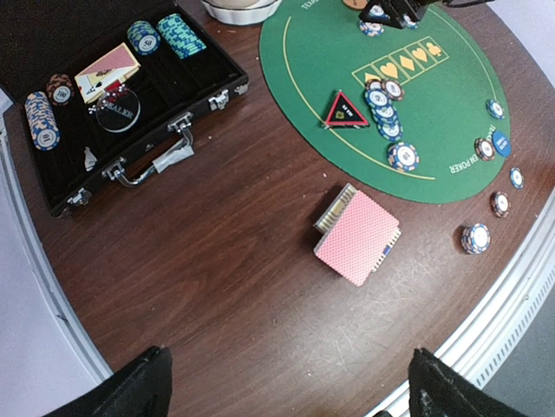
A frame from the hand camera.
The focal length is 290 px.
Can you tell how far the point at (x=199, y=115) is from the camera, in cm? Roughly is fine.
33 cm
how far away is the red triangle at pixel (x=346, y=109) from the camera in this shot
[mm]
368 mm
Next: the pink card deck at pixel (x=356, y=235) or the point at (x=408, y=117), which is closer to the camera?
The pink card deck at pixel (x=356, y=235)
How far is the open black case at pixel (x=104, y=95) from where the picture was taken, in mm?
313 mm
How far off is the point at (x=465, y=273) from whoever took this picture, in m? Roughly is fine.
0.36 m
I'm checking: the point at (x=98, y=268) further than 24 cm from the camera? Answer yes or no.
Yes
